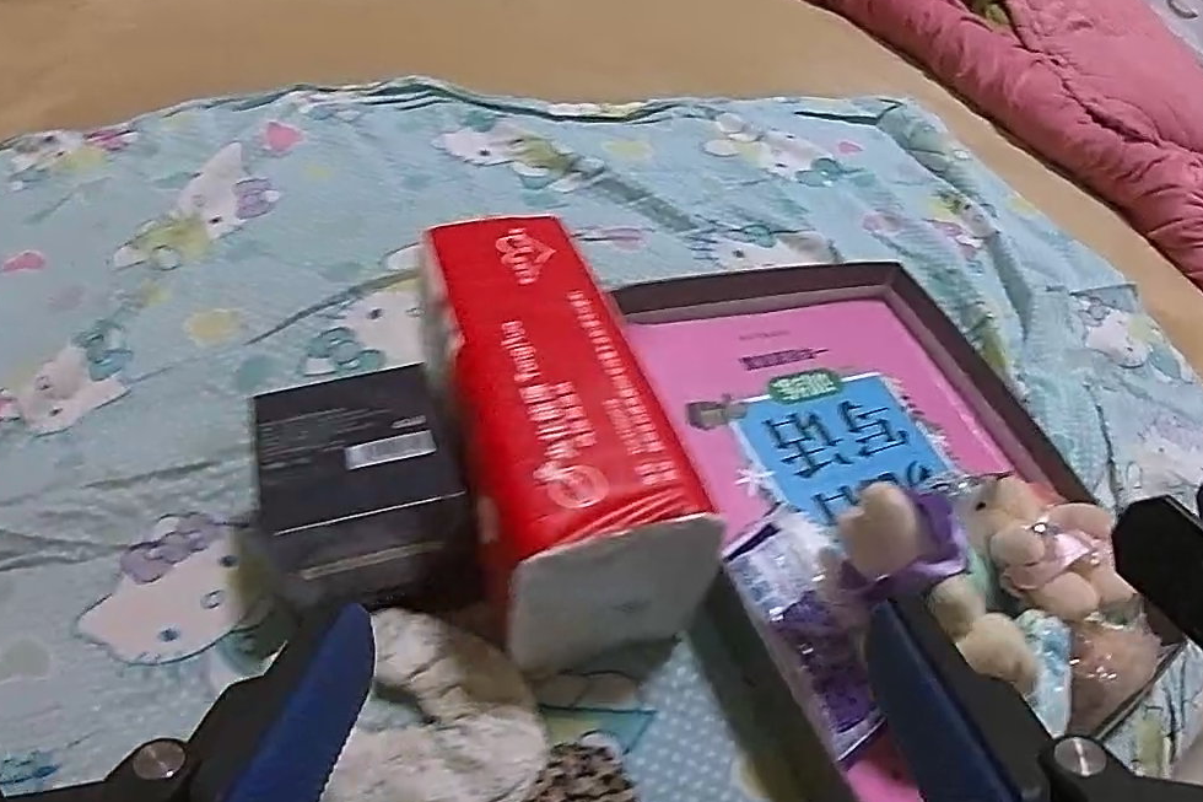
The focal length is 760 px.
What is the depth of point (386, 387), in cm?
28.6
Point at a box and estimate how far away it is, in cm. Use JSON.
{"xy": [362, 498], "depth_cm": 24.8}
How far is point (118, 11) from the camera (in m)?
0.602
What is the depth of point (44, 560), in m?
0.253
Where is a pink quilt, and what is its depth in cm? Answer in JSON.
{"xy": [1093, 82], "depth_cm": 75.8}
